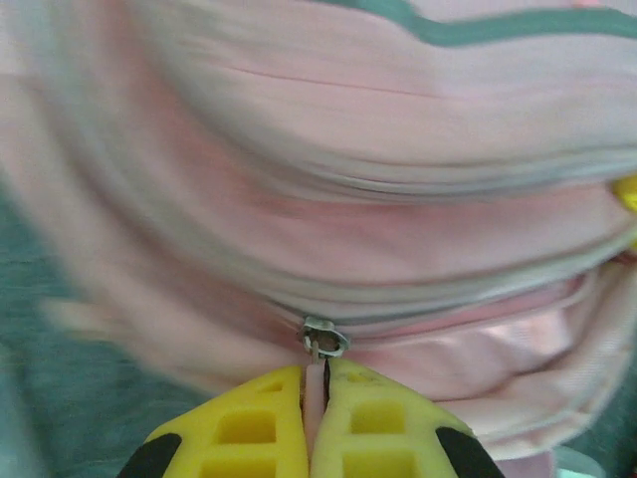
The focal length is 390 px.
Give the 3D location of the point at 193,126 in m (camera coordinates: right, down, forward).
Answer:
(-0.044, -0.042, 0.144)

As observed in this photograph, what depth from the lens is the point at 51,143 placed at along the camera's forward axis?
14.3 centimetres

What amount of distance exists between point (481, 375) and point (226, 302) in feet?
0.30

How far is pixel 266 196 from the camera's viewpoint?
14.2 centimetres

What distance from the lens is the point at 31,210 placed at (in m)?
0.14

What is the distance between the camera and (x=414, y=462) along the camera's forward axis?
57mm

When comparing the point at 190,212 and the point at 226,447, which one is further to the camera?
the point at 190,212

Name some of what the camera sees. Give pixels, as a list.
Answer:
- metal zip slider (324, 339)

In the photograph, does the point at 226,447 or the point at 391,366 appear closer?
the point at 226,447

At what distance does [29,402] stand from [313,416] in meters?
0.12

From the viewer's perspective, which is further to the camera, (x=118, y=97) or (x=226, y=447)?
(x=118, y=97)

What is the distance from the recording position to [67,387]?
0.14m

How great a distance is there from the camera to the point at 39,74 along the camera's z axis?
14.3 cm

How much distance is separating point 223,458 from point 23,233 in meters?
0.13

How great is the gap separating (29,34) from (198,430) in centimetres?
15.8

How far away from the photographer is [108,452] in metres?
0.14

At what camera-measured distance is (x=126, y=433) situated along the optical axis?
14.3cm

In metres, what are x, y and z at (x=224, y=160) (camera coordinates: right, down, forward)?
(-0.032, -0.029, 0.142)
